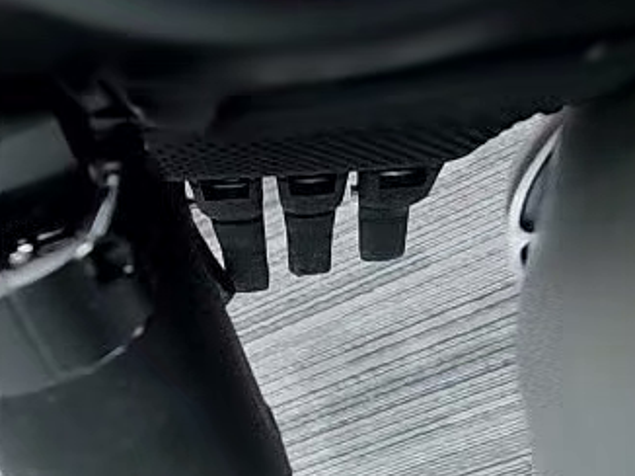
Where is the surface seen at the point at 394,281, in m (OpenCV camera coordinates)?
(0.078, 0.046, 0.619)

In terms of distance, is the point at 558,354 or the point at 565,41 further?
the point at 558,354

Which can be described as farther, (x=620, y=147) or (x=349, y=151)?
(x=620, y=147)

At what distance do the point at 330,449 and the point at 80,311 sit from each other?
573 mm

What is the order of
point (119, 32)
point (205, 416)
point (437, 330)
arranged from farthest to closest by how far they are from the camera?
point (437, 330)
point (205, 416)
point (119, 32)

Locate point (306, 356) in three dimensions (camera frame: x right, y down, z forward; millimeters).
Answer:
(-11, 125, 619)

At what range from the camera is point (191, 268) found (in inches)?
2.94

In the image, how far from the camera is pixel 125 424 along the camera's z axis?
2.68 inches

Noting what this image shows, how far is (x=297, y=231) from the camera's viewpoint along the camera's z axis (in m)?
0.148

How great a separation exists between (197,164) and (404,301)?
1.812 ft

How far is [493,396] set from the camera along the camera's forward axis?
0.574 metres

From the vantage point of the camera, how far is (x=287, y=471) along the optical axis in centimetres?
9.2

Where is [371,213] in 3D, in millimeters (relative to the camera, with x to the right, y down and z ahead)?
(13, -6, 148)

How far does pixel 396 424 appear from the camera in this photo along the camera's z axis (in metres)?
0.585

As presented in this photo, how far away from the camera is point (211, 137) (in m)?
0.068

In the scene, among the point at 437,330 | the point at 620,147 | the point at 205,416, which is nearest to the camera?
the point at 205,416

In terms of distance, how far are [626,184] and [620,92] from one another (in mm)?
14

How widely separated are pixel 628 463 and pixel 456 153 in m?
0.060

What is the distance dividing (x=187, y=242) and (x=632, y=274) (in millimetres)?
70

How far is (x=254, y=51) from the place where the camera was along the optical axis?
0.183 ft

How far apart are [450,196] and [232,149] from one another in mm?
577

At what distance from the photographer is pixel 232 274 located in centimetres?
15.0

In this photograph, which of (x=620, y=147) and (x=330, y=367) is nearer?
(x=620, y=147)
